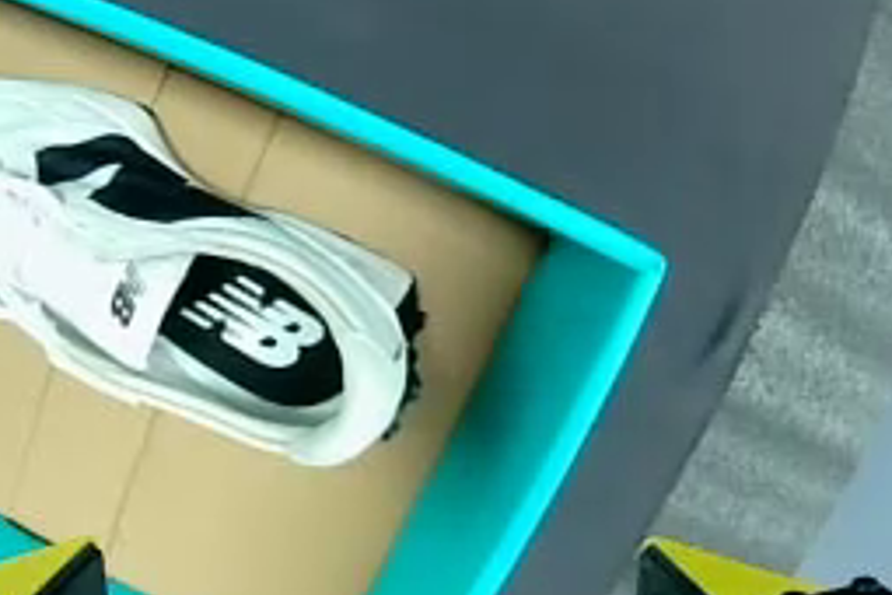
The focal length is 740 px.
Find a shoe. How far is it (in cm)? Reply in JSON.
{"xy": [43, 201], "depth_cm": 26.7}
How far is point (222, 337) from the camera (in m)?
0.32
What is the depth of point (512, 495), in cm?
25.3
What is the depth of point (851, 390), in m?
0.38
